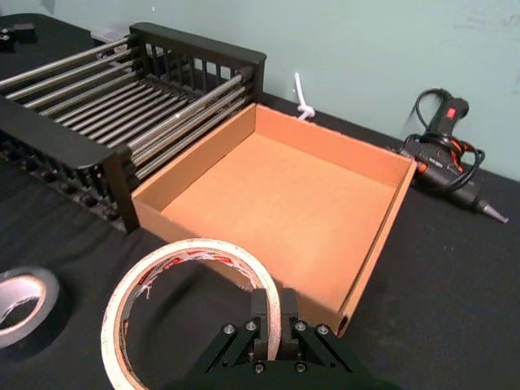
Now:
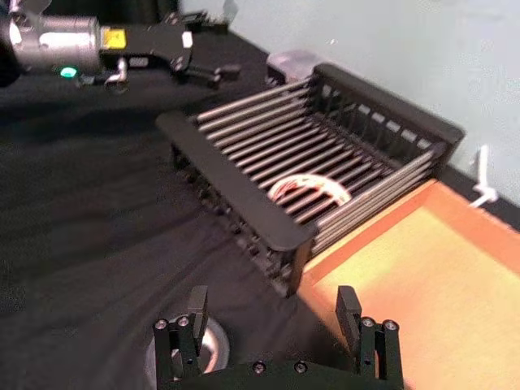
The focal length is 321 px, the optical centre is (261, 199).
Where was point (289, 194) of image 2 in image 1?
hidden
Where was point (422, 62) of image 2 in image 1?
[229, 9]
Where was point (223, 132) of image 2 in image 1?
[38, 101]
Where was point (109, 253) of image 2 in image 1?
out of view
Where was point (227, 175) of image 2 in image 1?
[26, 123]
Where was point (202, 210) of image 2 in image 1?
[30, 180]
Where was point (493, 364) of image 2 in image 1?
[318, 230]
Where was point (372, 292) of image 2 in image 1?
[213, 206]
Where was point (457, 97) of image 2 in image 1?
[265, 34]
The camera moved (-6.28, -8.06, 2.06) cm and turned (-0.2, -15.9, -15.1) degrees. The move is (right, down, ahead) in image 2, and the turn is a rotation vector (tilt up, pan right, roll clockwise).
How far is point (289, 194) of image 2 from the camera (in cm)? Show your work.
Same point in image 1: hidden, so can't triangulate
Depth by eye ≈ 37.2 cm
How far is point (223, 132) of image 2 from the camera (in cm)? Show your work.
Same point in image 1: (38, 101)
Lens distortion: small
With the camera's turn undone = (38, 101) rotated by (0.2, 15.9, 15.1) degrees = (178, 75)
Shift in y = 75 - 132 = -57 px
Pixels from centre = 75 - 199 = -124 px
Depth = (focal length × move down - pixels from centre × move ahead) / shift = (321 × (-8.06) - (-124) × 2.06) / (-57) = (-2587.26 - (-255.44)) / (-57) = -2331.82 / (-57) = 40.9 cm
